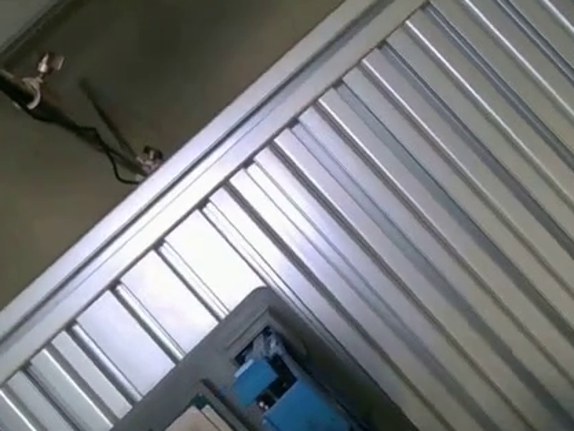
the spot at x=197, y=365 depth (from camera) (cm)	33.9
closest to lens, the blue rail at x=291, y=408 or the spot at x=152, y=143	blue rail at x=291, y=408
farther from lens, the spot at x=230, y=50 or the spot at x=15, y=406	spot at x=230, y=50
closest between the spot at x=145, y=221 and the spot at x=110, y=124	spot at x=145, y=221
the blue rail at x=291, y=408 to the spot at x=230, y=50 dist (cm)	112.8
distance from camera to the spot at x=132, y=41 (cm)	122.2
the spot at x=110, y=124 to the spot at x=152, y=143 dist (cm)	10.4
